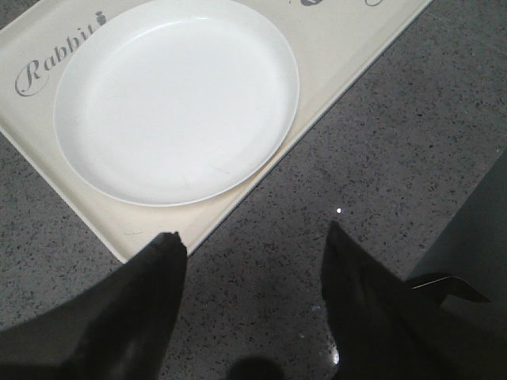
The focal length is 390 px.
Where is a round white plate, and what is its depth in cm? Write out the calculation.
Pixel: (177, 102)
Opposite edges: (55, 102), (296, 102)
Apparent size = 296 - 55 = 241 px
Actual size: about 18.1 cm
Depth = focal length * actual size / apparent size = 390 * 18.1 / 241 = 29.3 cm
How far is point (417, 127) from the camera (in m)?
0.28
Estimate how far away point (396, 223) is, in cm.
25.6
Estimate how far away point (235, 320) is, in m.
0.24
